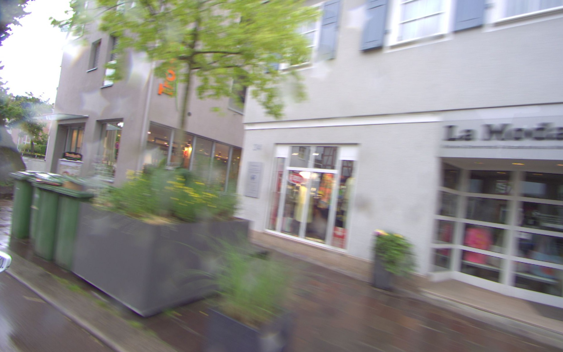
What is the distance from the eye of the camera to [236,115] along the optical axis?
1409 cm

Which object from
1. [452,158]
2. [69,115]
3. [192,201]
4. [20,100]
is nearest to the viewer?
[192,201]

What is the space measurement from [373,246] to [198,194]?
11.7 feet

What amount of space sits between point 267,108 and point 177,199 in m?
2.12

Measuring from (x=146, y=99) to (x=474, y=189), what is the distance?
13.4 meters

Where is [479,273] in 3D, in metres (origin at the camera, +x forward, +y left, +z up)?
(6.80, -4.63, -2.03)

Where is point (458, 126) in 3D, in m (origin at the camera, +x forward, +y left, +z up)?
(4.73, -2.86, 0.90)

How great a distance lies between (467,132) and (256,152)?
4.82 metres

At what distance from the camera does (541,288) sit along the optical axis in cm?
619

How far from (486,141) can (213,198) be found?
4183mm

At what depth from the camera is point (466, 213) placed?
5.74 metres

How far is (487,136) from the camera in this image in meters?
4.46

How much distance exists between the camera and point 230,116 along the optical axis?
45.8 feet

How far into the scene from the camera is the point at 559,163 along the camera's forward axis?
13.3ft

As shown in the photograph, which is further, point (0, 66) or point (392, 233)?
point (0, 66)

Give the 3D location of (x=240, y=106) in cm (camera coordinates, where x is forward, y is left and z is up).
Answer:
(515, 76, 133)

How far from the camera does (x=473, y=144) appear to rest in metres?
4.60

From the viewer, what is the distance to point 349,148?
6029 millimetres

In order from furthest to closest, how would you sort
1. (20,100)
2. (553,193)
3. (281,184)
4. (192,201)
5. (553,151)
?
(20,100) → (553,193) → (281,184) → (553,151) → (192,201)

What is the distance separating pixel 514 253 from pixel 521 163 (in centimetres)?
163

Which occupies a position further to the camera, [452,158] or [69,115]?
[69,115]

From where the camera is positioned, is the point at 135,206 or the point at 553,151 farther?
the point at 553,151

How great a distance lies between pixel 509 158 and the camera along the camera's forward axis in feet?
14.0
